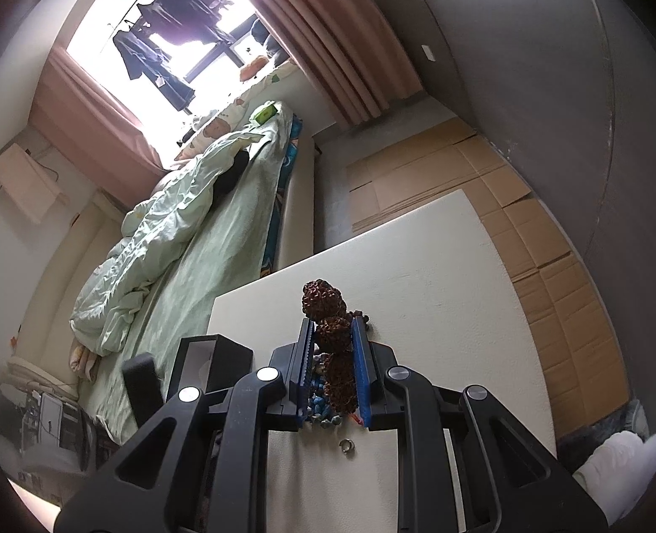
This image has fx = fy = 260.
Which one is more in the foreground, the spot at pixel (502, 164) or the spot at pixel (450, 199)?
The spot at pixel (450, 199).

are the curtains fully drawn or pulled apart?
pulled apart

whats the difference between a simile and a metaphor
A simile compares things using words like "like" or "as", while a metaphor says one thing is another.

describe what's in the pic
A gripper holds some dark brown beaded items over a white tabletop, with an unmade bed, a window with hanging clothes and flattened cardboard on the floor behind.

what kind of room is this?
a bedroom

In terms of distance from the camera, by what margin does the spot at pixel (306, 191) exceed the bed located at (196, 243) in centimeters?
Approximately 39.1 centimetres.

